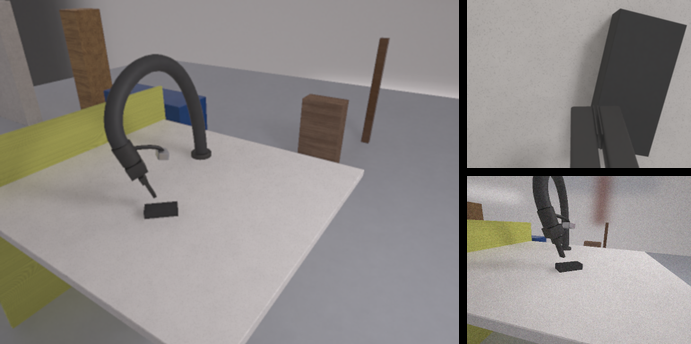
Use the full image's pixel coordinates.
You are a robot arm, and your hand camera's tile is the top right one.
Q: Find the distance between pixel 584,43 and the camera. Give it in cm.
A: approx. 16.8 centimeters
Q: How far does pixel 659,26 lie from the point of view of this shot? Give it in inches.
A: approx. 5.7 inches
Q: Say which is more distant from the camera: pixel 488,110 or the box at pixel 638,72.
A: pixel 488,110
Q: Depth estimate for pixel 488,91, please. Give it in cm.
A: approx. 16.9 centimeters
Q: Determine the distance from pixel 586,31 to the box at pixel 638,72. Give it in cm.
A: approx. 5.5 centimeters
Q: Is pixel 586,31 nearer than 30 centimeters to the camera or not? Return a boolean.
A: true
